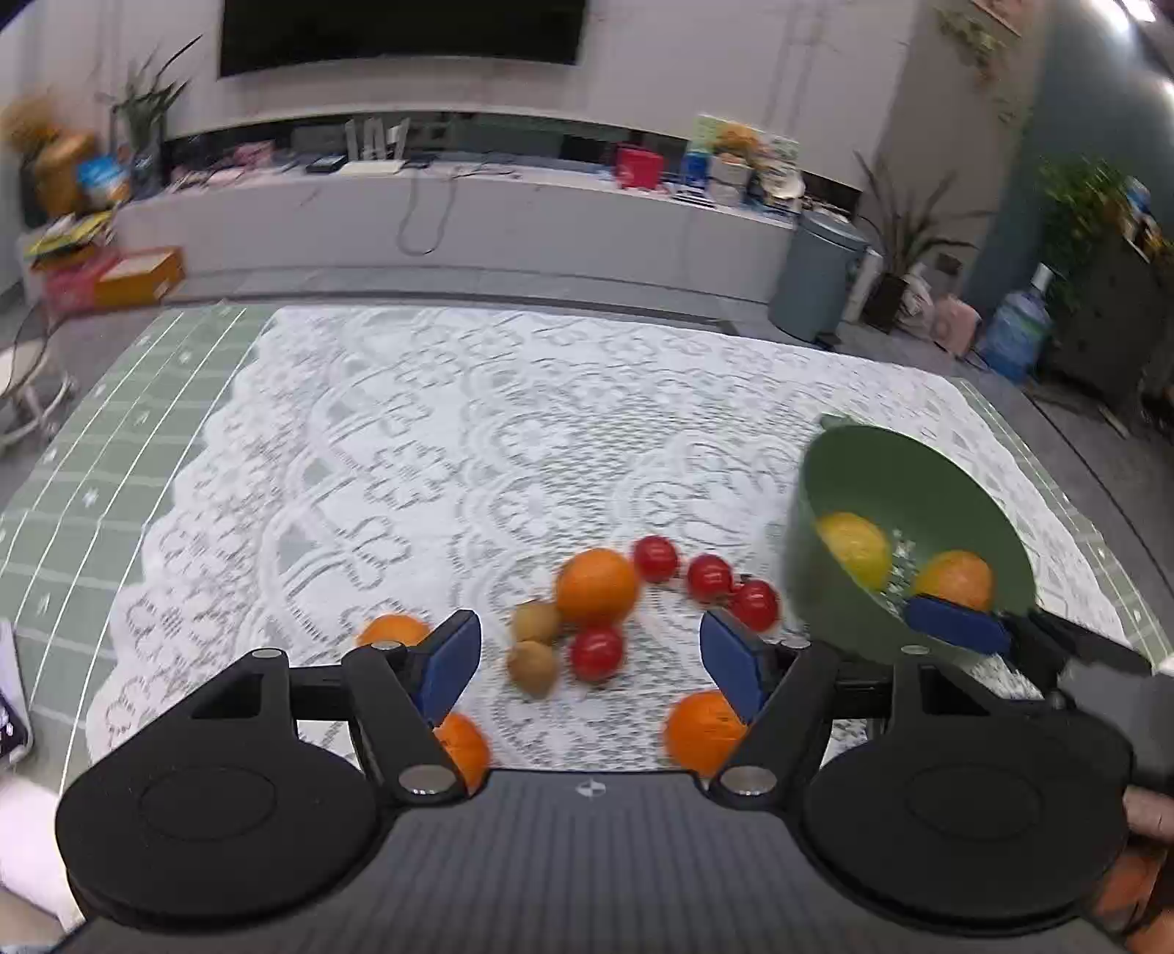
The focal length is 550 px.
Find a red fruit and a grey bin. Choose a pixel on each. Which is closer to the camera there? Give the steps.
Red fruit: at (654, 555), depth ~ 33.4 cm
Grey bin: at (825, 253), depth ~ 148.3 cm
Compare the depths: 33.4 < 148.3
Closer: red fruit
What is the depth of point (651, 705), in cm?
28.2
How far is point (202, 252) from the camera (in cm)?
140.3
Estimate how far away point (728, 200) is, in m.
1.674
